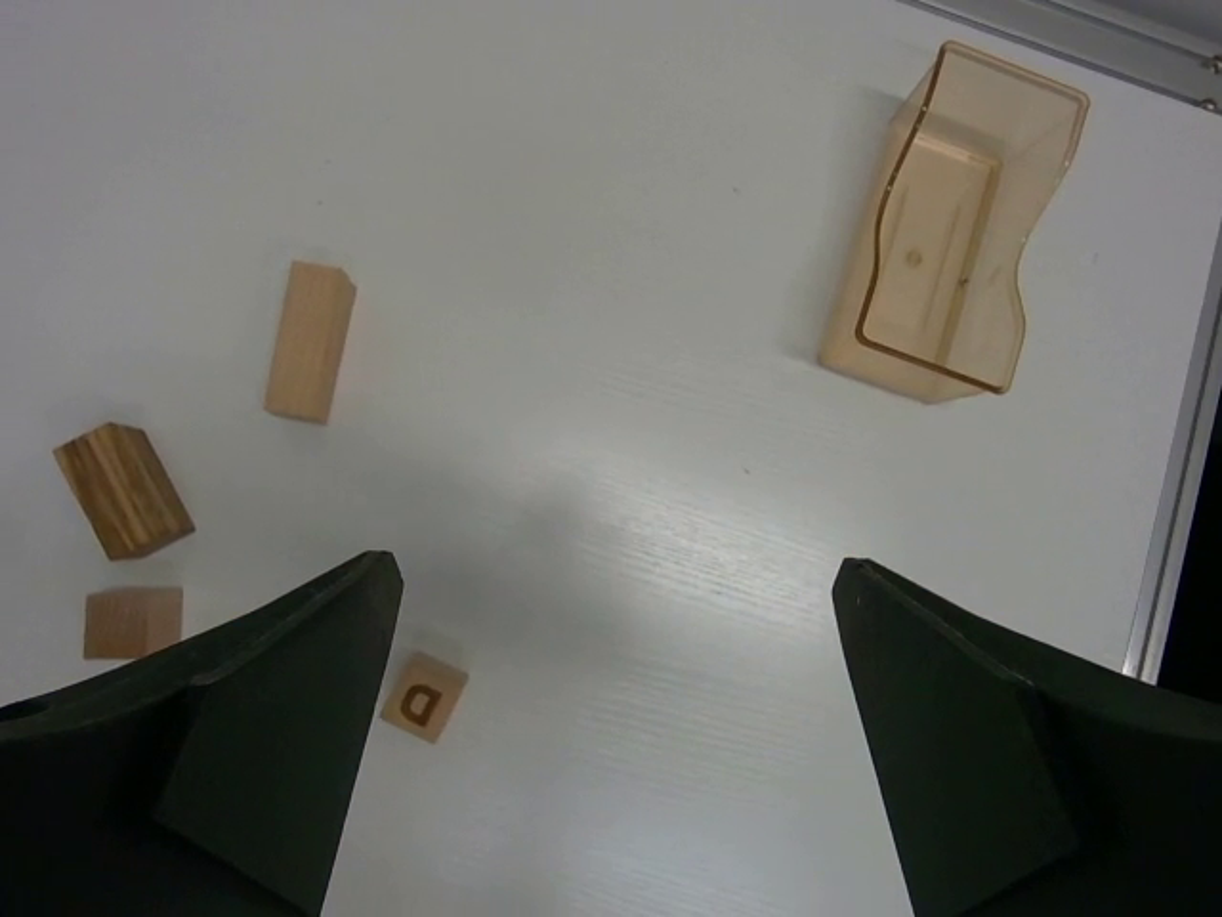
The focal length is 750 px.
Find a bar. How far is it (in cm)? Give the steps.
Location: (310, 341)
Edges: (295, 419), (325, 266)
Size in the image = √((325 - 295)² + (419 - 266)²) = 156 px
Physical size ≈ 7.6 cm
Depth = focal length · physical size / size in the image = 750 · 7.6 / 156 = 36.5 cm
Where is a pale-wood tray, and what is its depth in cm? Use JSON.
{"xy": [955, 222], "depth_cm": 42.0}
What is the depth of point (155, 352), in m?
0.38
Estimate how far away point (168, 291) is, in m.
0.38
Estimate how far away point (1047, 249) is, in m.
0.43
